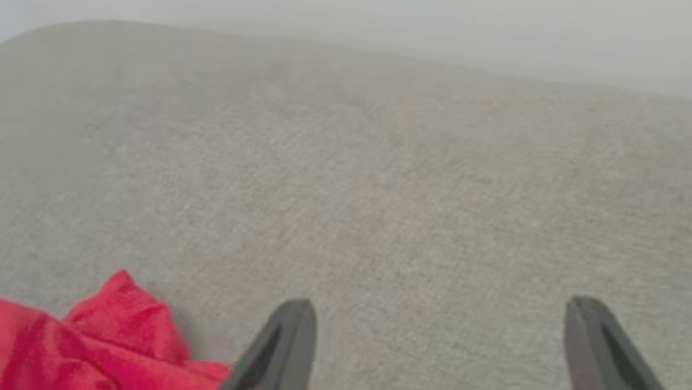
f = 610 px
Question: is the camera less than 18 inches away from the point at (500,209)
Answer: yes

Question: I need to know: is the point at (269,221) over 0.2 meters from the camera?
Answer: yes

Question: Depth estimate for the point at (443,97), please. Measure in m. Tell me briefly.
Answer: The point at (443,97) is at a depth of 0.386 meters.

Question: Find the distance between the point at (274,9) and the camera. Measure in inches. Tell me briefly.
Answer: Along the camera's viewing axis, the point at (274,9) is 25.9 inches out.

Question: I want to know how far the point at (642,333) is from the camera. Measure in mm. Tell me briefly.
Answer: The distance from the camera to the point at (642,333) is 229 millimeters.

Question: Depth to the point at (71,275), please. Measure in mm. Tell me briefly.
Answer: The z-distance from the camera to the point at (71,275) is 342 millimeters.

